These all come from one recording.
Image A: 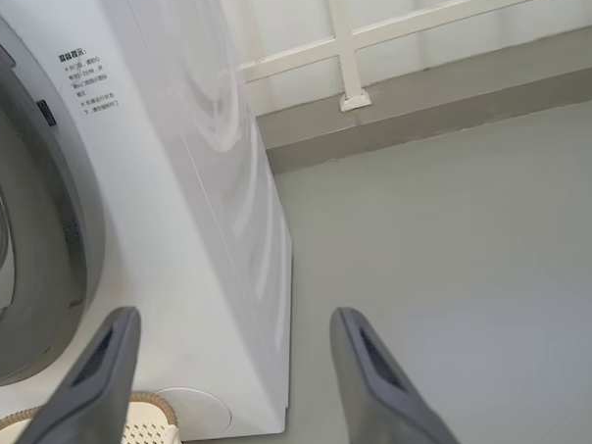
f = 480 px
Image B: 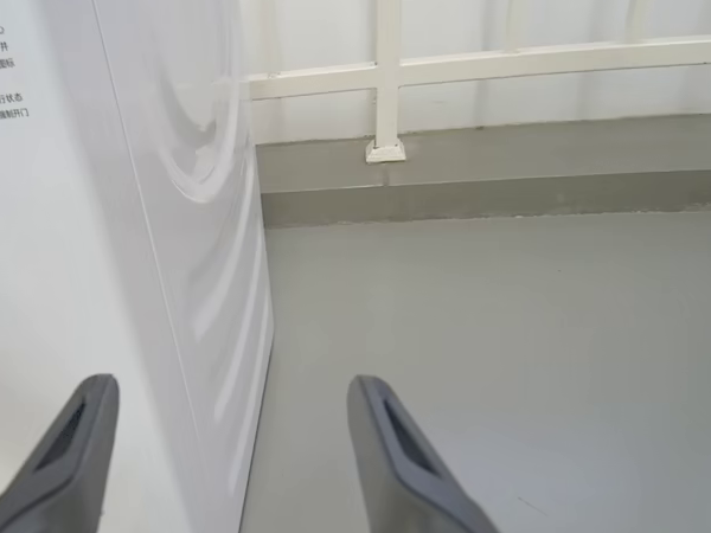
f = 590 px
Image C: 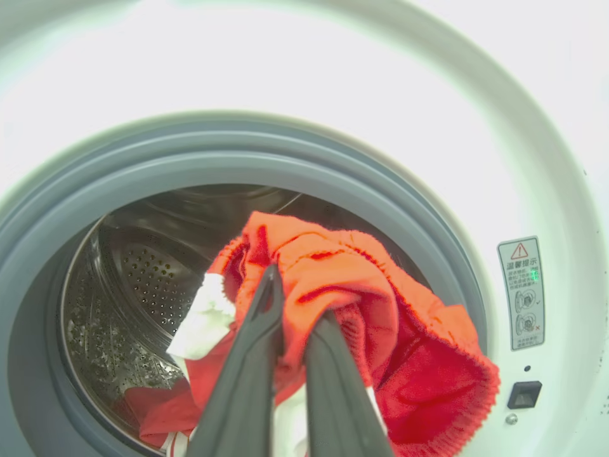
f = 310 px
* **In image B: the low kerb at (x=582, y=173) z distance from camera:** 112.1 cm
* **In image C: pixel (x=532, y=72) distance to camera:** 14.5 cm
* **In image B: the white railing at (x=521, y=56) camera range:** 118.0 cm
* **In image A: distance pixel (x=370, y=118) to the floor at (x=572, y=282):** 65.0 cm
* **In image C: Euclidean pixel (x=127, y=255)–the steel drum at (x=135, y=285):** 5.7 cm
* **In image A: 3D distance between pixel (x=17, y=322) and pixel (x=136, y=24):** 29.1 cm
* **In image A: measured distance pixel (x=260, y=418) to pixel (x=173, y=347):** 15.3 cm
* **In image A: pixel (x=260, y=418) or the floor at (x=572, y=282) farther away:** the floor at (x=572, y=282)
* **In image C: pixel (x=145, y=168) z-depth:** 14.8 cm
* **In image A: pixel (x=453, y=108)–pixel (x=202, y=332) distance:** 91.8 cm
